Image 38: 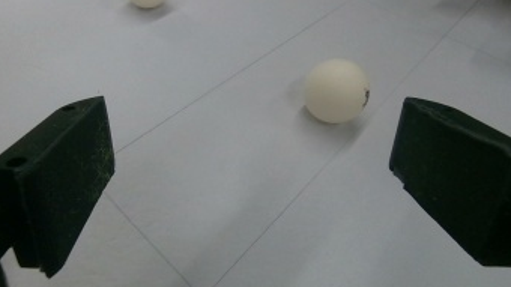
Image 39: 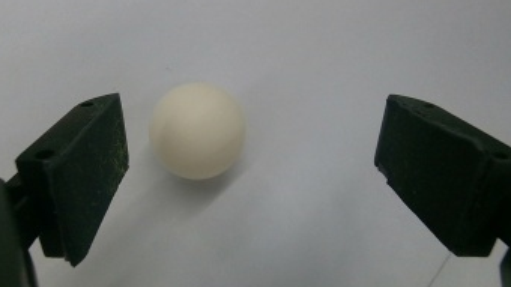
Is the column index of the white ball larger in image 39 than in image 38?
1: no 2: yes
1
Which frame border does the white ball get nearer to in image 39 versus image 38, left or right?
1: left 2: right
1
